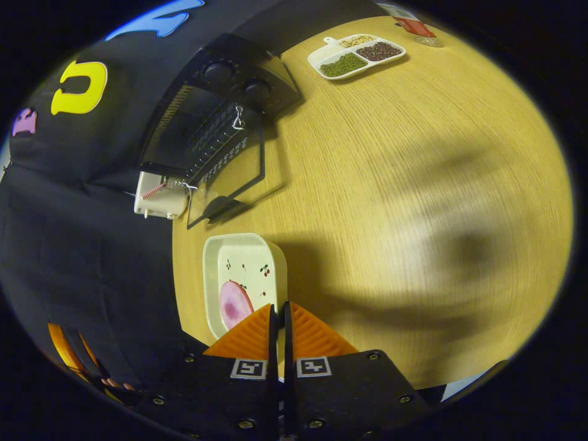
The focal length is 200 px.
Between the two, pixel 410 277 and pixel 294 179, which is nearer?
pixel 410 277

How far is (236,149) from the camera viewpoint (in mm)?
288

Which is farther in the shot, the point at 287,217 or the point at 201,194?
the point at 201,194

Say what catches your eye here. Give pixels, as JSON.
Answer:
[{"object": "plate", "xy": [243, 269]}, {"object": "divided dish", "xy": [359, 56]}]

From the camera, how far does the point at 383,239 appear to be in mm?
169

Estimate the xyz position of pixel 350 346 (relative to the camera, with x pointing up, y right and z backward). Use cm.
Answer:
(-7.5, 3.2, -8.1)

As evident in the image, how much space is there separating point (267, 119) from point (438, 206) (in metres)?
0.284

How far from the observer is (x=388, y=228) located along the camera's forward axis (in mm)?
167

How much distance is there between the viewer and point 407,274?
14.8 centimetres

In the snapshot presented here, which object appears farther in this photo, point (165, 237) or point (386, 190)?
point (165, 237)

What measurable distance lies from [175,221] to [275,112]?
57.3 centimetres

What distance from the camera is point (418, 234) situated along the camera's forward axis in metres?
0.147

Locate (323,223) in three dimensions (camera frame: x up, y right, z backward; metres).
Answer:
(-0.004, 0.033, -0.216)

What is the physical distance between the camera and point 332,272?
0.657 ft

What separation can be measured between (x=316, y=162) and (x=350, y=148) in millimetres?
48

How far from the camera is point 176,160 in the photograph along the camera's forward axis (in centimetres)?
37.7

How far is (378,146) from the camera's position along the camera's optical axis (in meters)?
0.180

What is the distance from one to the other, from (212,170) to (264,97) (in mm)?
182
